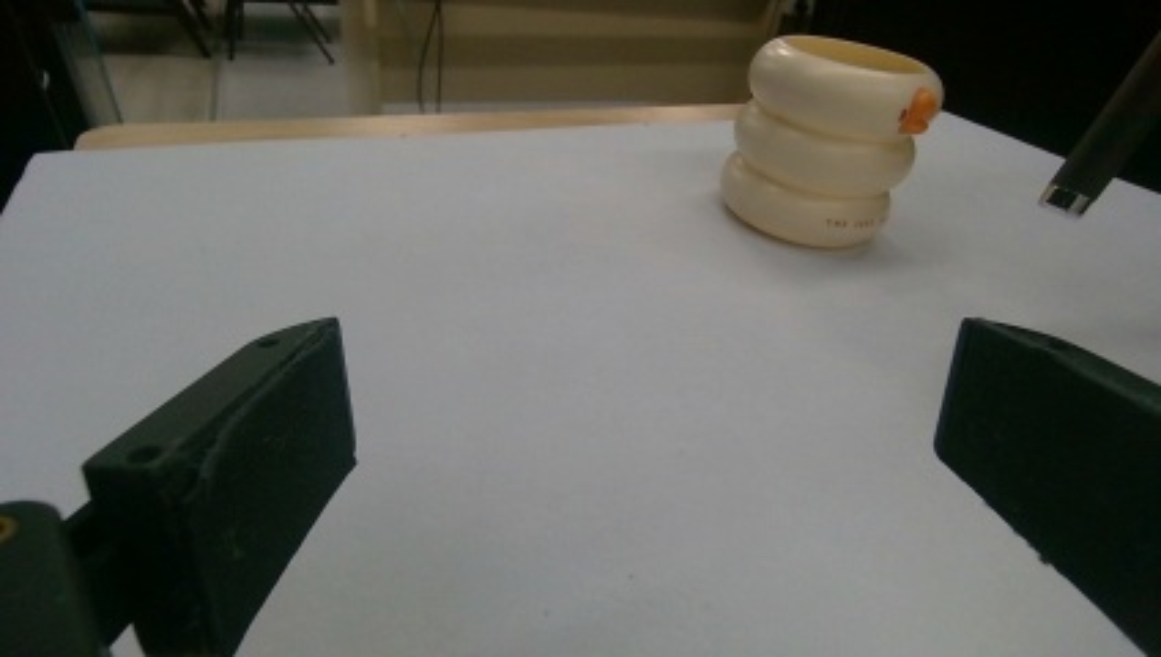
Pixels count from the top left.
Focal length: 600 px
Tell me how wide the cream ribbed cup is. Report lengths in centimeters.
9.8 cm
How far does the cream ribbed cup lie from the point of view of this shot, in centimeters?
31.3 cm
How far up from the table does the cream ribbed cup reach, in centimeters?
9.8 cm
